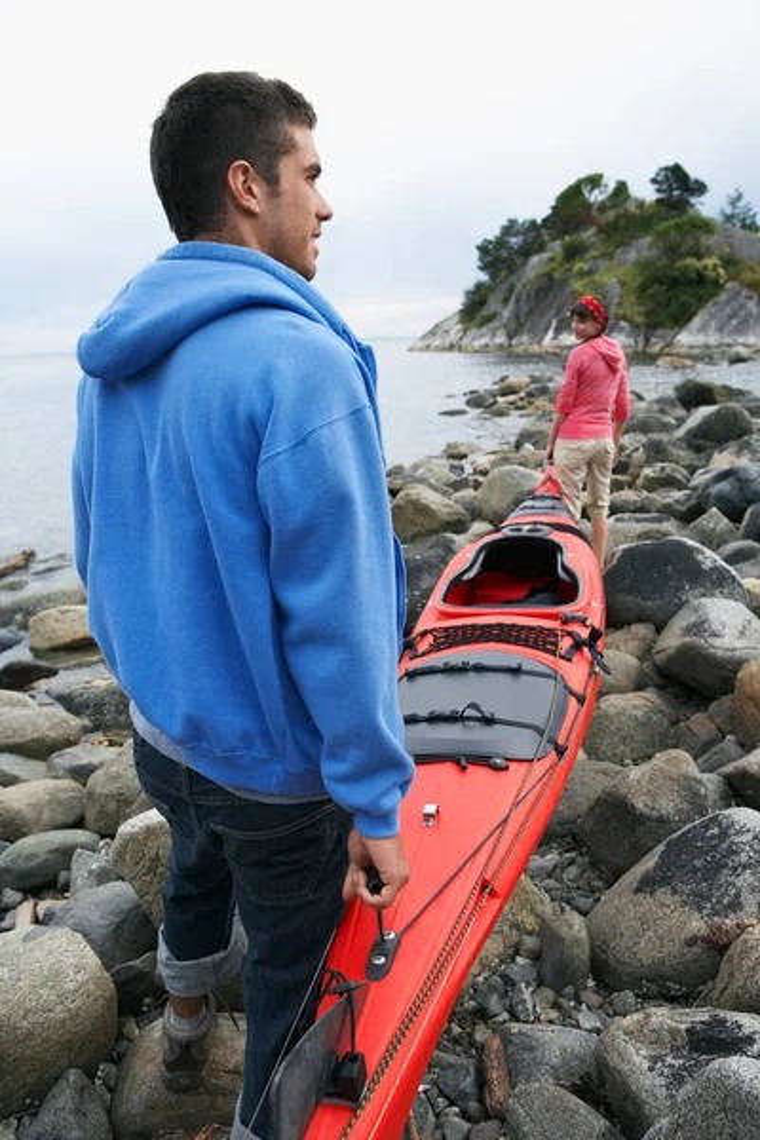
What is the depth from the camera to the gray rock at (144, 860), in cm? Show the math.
Edges: (158, 812), (152, 921)
Actual size parallel to the image plane ≈ 36.7 cm
Size in the image = √((158 - 152)² + (921 - 812)²) = 109 px
Focal length ≈ 860 px
Depth = focal length · actual size / size in the image = 860 · 36.7 / 109 = 289.6 cm
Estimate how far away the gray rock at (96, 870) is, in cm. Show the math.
Edges: (69, 890), (117, 874)
Actual size parallel to the image plane ≈ 20.5 cm
Size in the image = √((117 - 69)² + (890 - 874)²) = 51 px
Depth = focal length · actual size / size in the image = 860 · 20.5 / 51 = 345.7 cm
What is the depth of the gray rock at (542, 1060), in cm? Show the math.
Edges: (504, 1055), (595, 1057)
Actual size parallel to the image plane ≈ 25.7 cm
Size in the image = √((595 - 504)² + (1057 - 1055)²) = 91 px
Depth = focal length · actual size / size in the image = 860 · 25.7 / 91 = 242.9 cm
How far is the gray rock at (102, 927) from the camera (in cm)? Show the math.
Edges: (51, 926), (126, 882)
Actual size parallel to the image plane ≈ 29.2 cm
Size in the image = √((126 - 51)² + (926 - 882)²) = 87 px
Depth = focal length · actual size / size in the image = 860 · 29.2 / 87 = 288.6 cm
